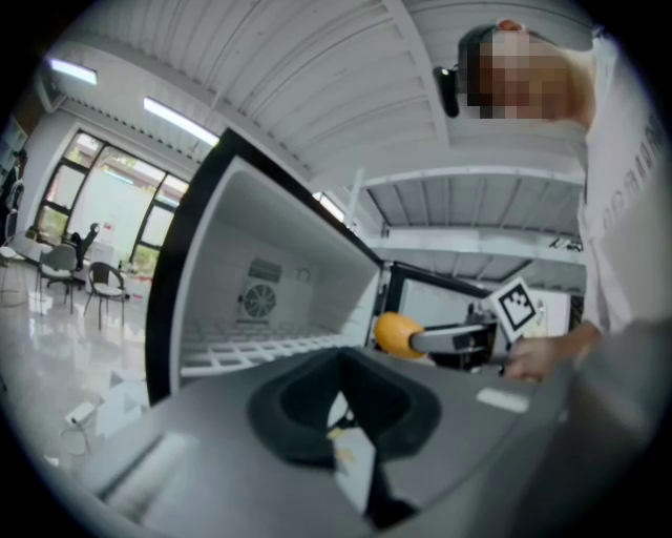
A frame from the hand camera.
Q1. What's the distance between the orange at x=398, y=335 and point x=436, y=216?
A1. 1189 mm

Q2. Please report the distance between the lens and point x=356, y=343.
A2. 362 mm

Q3. From the camera, how far is point x=436, y=216?
A3. 1067 mm

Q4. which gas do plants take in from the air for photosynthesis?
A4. carbon dioxide

Q5. Is the orange at x=398, y=335 less than 420 mm away from where the picture was taken? Write 1 for yes and 0 for no.
A5. 1

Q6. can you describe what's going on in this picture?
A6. a wide fisheye view shows an open white-lined compartment with a wire rack and a small fan at the back. on the right, a person in a light top has a hand near a device with a rounded orange-yellow end. chairs and big windows are visible off to the left.

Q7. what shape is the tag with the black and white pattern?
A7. square

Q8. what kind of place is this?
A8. it's a bright indoor room with a white beamed ceiling, a shiny floor and large windows.

